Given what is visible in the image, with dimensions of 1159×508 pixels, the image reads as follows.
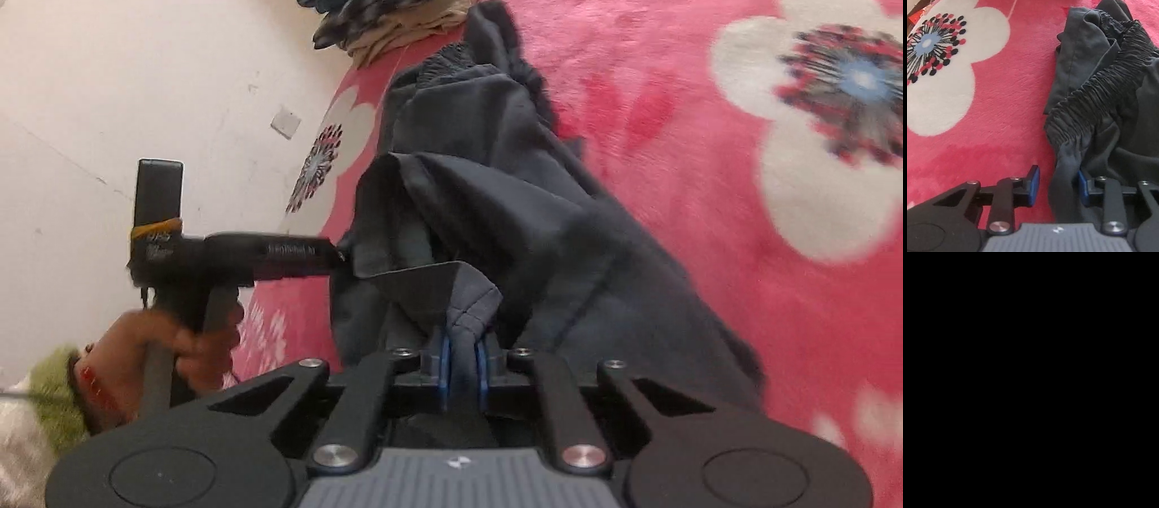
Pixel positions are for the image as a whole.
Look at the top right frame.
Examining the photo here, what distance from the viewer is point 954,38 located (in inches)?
9.20

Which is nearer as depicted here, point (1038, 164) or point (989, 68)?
point (1038, 164)

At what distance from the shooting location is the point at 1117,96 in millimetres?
166

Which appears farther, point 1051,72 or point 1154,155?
point 1051,72

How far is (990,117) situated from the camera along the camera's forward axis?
0.194m

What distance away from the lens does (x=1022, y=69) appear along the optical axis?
218 millimetres

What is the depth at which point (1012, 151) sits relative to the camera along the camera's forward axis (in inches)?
7.19

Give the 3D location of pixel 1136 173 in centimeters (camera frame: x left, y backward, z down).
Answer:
(-8.7, -14.6, 4.1)

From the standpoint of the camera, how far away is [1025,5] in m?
0.265

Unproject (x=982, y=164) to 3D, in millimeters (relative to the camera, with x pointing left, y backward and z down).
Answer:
(48, -177, 35)

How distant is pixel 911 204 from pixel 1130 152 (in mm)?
216

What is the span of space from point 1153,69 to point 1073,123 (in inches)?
4.12

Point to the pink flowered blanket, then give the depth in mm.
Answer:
(993,112), 196 mm

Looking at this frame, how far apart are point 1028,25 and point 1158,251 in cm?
27.6

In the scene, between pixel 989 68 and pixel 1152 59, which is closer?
pixel 1152 59

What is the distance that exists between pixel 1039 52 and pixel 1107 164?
0.155m

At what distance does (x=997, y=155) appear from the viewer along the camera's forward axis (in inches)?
7.10

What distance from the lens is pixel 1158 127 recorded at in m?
0.154
